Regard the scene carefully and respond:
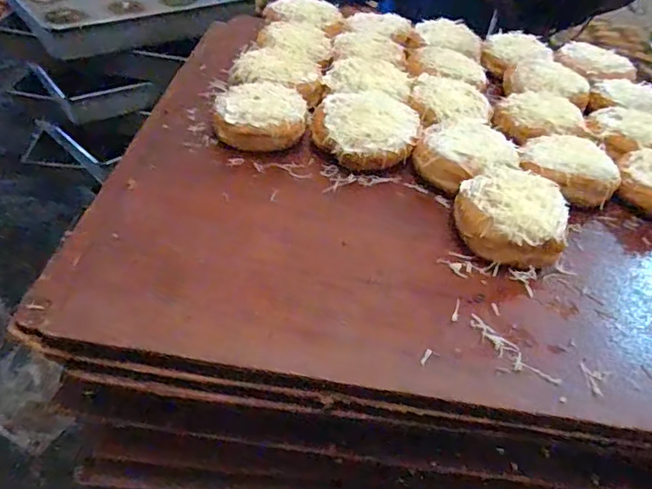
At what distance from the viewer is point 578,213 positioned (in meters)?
0.501

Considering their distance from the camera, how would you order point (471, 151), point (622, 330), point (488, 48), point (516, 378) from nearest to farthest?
point (516, 378)
point (622, 330)
point (471, 151)
point (488, 48)

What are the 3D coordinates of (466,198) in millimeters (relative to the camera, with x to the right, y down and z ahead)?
(112, -37, 433)

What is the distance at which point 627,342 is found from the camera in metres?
0.385

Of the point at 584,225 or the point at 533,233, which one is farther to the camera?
the point at 584,225

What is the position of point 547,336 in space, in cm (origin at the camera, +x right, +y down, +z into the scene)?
(15.5, 6.5, 38.0)

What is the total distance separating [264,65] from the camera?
0.554 meters

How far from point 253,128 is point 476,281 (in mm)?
233

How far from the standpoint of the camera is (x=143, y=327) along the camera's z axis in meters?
0.339

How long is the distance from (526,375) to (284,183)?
0.247 metres

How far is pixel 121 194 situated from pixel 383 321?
0.750ft

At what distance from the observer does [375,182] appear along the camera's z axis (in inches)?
19.36

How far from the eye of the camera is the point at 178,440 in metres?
0.426

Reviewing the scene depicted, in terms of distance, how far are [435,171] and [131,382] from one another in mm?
303

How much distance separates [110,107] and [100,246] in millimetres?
774

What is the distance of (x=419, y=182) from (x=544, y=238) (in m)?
0.131

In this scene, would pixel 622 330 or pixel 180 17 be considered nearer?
pixel 622 330

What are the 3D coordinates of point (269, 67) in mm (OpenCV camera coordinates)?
(-58, -181, 553)

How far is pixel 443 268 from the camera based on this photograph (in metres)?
0.418

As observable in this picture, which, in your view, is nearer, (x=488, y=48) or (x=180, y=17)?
(x=488, y=48)

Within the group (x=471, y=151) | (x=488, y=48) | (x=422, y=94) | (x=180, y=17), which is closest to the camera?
(x=471, y=151)

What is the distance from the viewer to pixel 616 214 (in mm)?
505

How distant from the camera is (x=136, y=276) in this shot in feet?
1.200
